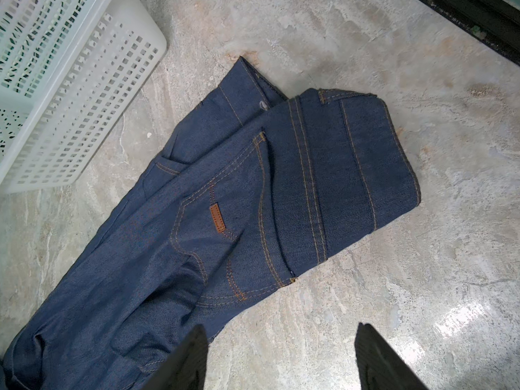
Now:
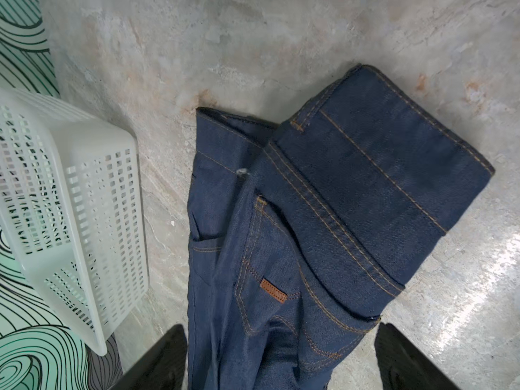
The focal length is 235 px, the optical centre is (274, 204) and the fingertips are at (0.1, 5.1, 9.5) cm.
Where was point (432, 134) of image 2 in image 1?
[398, 160]
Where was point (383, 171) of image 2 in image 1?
[359, 163]
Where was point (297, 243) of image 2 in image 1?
[271, 177]
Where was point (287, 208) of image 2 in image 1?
[281, 147]
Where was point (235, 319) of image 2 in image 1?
[164, 225]
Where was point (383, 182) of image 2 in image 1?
[355, 170]
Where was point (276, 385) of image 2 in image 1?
[156, 325]
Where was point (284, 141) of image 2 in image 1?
[306, 101]
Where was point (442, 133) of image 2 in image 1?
[404, 162]
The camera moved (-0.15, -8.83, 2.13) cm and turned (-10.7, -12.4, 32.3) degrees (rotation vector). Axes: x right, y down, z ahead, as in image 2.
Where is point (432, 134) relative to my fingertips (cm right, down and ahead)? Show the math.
In image 1: (398, 160)
Lens distortion: small
Without the rotation = (398, 160) rotated by (10.7, 12.4, -32.3) degrees = (415, 12)
Shift in y = 12 - 134 = -122 px
Pixels from centre = 12 - 204 = -192 px
Depth = (focal length * move down - pixels from centre * move ahead) / shift = (235 * (-8.83) - (-192) * 2.13) / (-122) = (-2075.05 - (-408.96)) / (-122) = -1666.09 / (-122) = 13.7 cm
Right of the camera ~ 9.2 cm
Down from the camera ~ -3.8 cm
Offset = (right, down, depth) - fingertips = (9.2, -3.8, 13.7) - (0.1, 5.1, 9.5) = (9.1, -8.9, 4.2) cm
Is that point where the fingertips would close? no
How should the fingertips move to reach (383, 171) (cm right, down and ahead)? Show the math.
In image 1: (359, 163)
Lens distortion: small
Without the rotation = (359, 163) rotated by (10.7, 12.4, -32.3) degrees = (372, 48)
Shift in y = 48 - 171 = -123 px
Pixels from centre = 48 - 204 = -156 px
Depth = (focal length * move down - pixels from centre * move ahead) / shift = (235 * (-8.83) - (-156) * 2.13) / (-123) = (-2075.05 - (-332.28)) / (-123) = -1742.77 / (-123) = 14.2 cm
Right of the camera = (x - centre x) * depth / focal length = (383 - 274) * 14.2 / 235 = 6.6 cm
Down from the camera = (y - centre y) * depth / focal length = (171 - 204) * 14.2 / 235 = -2.0 cm
Offset = (right, down, depth) - fingertips = (6.6, -2.0, 14.2) - (0.1, 5.1, 9.5) = (6.5, -7.1, 4.7) cm
Is that point where the fingertips would close? no
